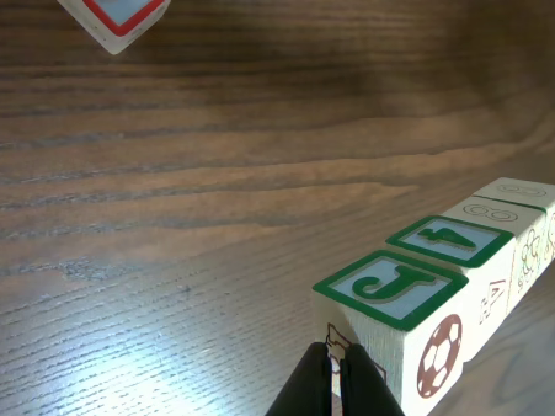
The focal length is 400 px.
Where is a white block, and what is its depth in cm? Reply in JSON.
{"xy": [390, 303], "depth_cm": 9.0}
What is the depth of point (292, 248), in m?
0.231
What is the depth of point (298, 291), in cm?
23.7
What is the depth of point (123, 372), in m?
0.191
